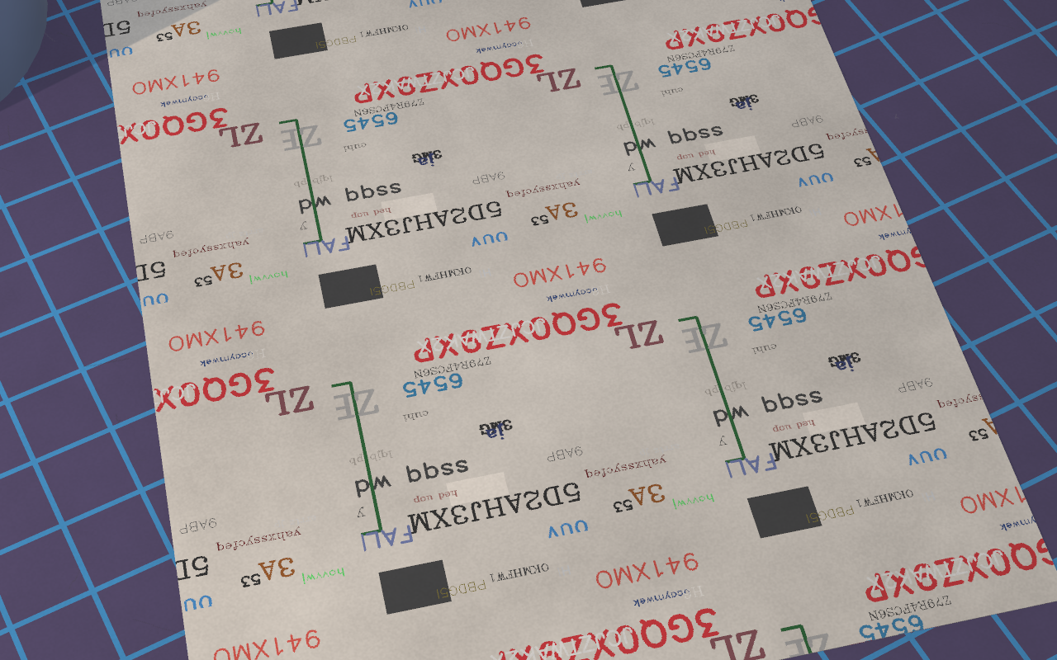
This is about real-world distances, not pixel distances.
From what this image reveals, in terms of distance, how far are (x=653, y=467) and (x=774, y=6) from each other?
16.8cm

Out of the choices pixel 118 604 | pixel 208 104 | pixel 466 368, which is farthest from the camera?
pixel 208 104

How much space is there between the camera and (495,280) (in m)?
0.53

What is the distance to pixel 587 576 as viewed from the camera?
47.4 centimetres

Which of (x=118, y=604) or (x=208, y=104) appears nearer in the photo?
(x=118, y=604)

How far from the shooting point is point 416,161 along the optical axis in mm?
552

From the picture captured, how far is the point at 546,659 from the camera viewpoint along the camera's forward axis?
461 millimetres

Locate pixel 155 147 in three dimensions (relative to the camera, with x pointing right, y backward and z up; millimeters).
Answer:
(-107, -556, 52)

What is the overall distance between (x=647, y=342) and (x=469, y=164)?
79 mm

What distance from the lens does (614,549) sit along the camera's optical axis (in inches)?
18.84

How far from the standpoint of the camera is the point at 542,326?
51.8cm

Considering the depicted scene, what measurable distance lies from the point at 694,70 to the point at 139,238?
168mm

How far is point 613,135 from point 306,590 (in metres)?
0.17

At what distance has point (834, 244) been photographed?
53.3cm

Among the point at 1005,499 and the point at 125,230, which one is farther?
the point at 125,230

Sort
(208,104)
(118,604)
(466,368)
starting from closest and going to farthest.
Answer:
(118,604) → (466,368) → (208,104)

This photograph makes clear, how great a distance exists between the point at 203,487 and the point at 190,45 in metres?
0.15

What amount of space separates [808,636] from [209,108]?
23.3 centimetres

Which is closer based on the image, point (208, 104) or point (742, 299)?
point (742, 299)

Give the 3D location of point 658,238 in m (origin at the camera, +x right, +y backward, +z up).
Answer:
(0.036, -0.535, 0.025)

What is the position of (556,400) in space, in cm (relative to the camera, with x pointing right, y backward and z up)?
(0.7, -50.4, -1.8)

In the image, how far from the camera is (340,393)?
1.660ft

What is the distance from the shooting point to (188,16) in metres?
0.59
